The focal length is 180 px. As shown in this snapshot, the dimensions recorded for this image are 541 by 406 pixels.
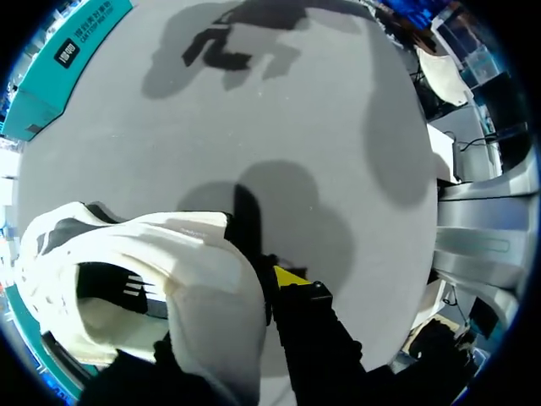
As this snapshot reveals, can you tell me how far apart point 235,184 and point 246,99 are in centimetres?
8.3

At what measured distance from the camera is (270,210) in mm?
148

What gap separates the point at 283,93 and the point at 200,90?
83 mm

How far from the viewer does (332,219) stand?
0.152 metres

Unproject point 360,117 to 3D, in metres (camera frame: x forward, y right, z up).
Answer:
(0.157, 0.103, 0.091)

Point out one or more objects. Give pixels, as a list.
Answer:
- heel wall (221,263)

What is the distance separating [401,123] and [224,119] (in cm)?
21.2

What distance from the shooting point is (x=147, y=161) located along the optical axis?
5.55 inches

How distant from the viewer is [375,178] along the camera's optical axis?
6.14 inches

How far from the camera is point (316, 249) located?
15.0 centimetres

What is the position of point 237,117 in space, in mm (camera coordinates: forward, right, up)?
(148, -25, 77)

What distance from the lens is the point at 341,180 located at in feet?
0.503

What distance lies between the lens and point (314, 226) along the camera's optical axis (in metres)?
0.150

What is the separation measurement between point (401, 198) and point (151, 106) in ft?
0.952

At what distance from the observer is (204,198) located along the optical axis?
0.474 feet
